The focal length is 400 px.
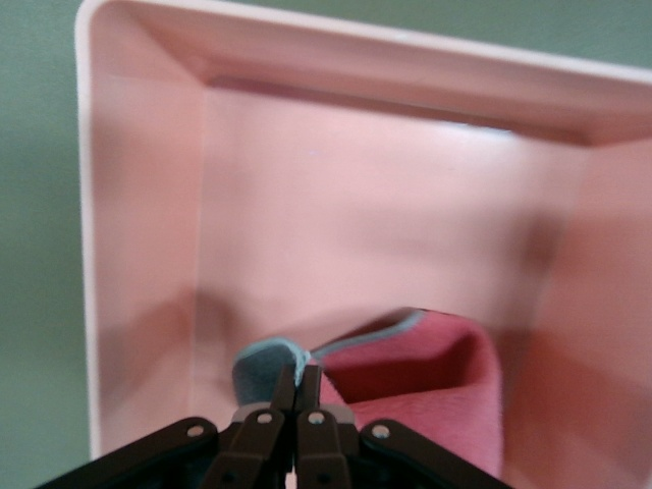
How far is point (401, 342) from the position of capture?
240 millimetres

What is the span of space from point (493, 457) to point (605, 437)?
60 mm

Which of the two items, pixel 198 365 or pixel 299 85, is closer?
pixel 299 85

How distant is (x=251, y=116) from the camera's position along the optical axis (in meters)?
0.217

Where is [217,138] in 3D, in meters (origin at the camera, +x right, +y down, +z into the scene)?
(-0.062, -0.061, 0.220)

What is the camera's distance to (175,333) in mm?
227

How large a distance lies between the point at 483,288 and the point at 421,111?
116 millimetres

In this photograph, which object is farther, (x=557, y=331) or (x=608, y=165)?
(x=557, y=331)

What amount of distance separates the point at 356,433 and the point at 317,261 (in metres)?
0.133

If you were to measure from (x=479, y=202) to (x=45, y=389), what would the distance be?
30.7cm

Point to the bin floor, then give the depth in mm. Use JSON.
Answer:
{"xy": [346, 214], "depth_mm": 234}

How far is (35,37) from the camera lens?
20.5 cm

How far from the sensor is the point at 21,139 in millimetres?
219

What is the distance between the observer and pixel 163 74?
0.166 metres

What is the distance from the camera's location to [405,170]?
0.227 m

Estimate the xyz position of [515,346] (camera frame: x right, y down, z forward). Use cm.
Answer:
(12.4, 6.7, 26.0)

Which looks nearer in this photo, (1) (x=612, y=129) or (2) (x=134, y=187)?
(2) (x=134, y=187)

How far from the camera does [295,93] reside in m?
0.213
